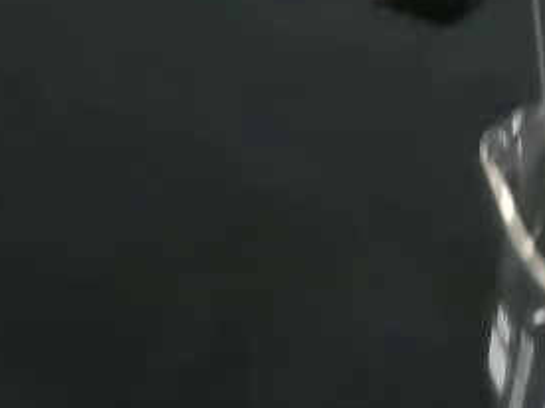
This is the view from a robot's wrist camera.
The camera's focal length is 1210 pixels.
1. From the surface at (125,14), how far is the surface at (96,163) (centimetres)?
Best guess: 6.6 centimetres.
2. am i right that the surface at (462,401) is further from camera than the surface at (20,16)
(yes/no)
no
3. Give me the direct distance from the surface at (462,401) to the surface at (298,82). In centimetres, please.
Somewhere around 13.3 centimetres.
4. what depth is the surface at (298,82) at
In centimetres, please.
Close to 42.7 centimetres.
5. Check whether the distance from the camera to the surface at (125,14) exceeds 22 centimetres. (yes/no)
yes
6. what is distance of the surface at (80,234) to the camera
In centimetres, please.
40.0 centimetres.
7. Estimate how far from the lens the surface at (96,163) is. In centimetres, please.
About 41.6 centimetres from the camera.
